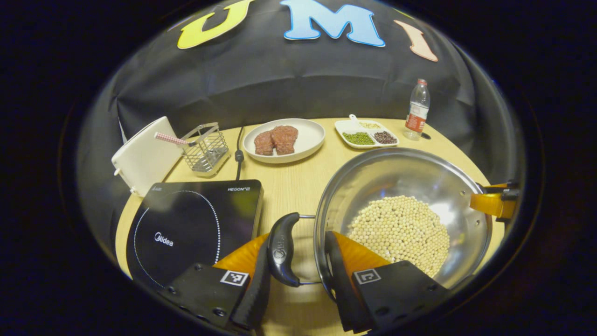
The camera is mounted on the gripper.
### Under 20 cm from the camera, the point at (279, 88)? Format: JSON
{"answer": false}

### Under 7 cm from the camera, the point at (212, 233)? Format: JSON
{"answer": false}

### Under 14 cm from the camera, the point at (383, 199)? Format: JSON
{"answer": false}

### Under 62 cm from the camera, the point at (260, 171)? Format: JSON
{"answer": true}

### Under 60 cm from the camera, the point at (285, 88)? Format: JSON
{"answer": true}

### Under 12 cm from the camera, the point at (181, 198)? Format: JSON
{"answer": false}

